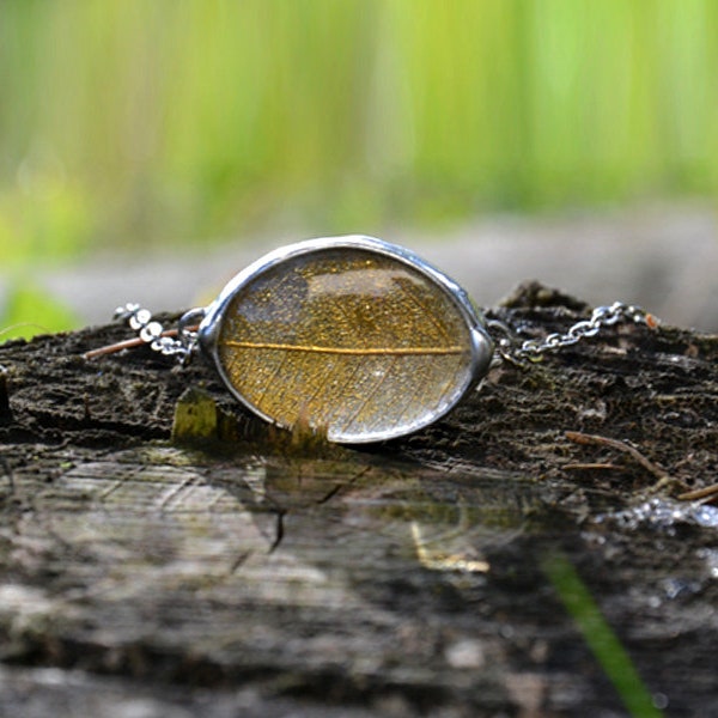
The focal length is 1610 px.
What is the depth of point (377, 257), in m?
0.157
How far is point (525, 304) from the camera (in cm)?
18.3
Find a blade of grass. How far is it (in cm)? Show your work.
Pixel: (600, 637)
Opposite edges: (551, 555), (649, 717)
Apparent span = √((649 - 551)² + (717 - 555)²) = 189 px
True span ≈ 1.4 cm
Depth = focal length × true span / apparent span = 1610 × 1.4 / 189 = 11.9 cm
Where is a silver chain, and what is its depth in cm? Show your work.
Pixel: (503, 345)
Opposite edges: (115, 316), (656, 321)
Apparent span = √((656 - 115)² + (321 - 316)²) = 541 px
True span ≈ 5.6 cm
Depth = focal length × true span / apparent span = 1610 × 5.6 / 541 = 16.7 cm
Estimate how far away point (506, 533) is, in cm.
13.2
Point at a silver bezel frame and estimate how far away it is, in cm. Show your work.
Pixel: (361, 244)
Opposite edges: (213, 302), (486, 330)
Apparent span = √((486 - 213)² + (330 - 302)²) = 274 px
True span ≈ 2.7 cm
Depth = focal length × true span / apparent span = 1610 × 2.7 / 274 = 15.9 cm
